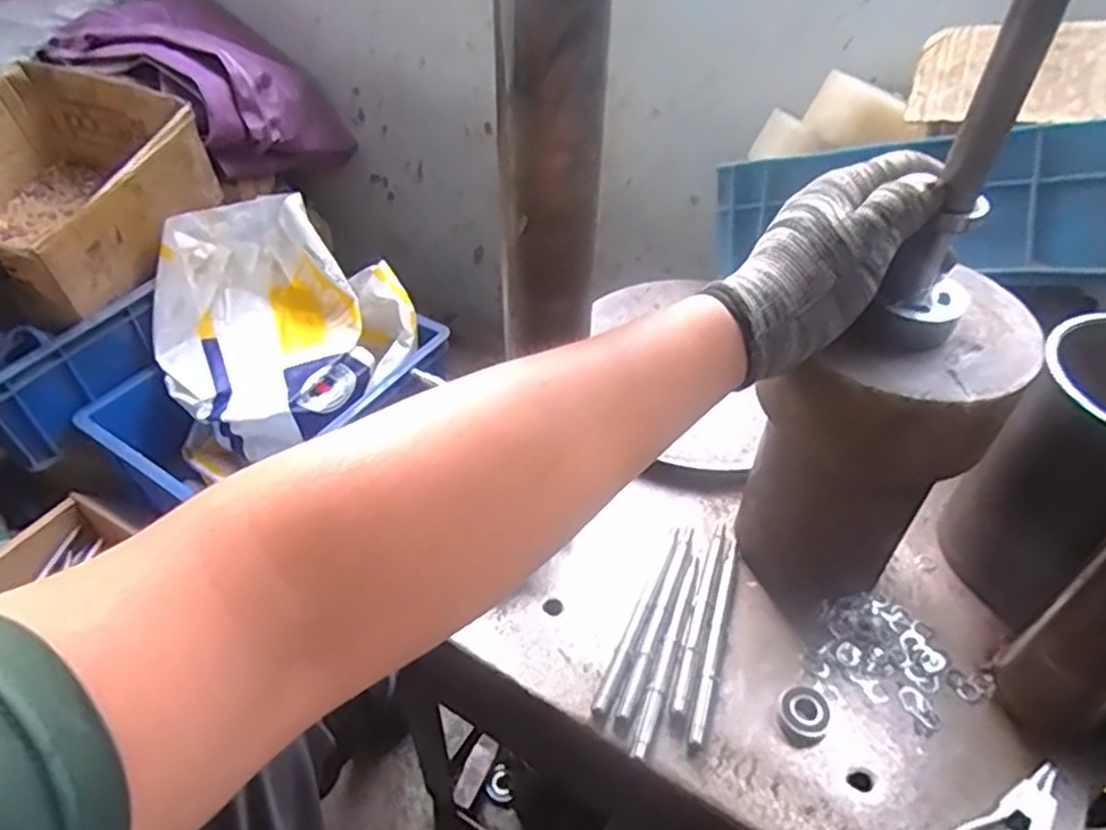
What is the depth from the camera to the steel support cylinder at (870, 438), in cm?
51.3
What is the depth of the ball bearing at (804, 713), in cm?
49.2
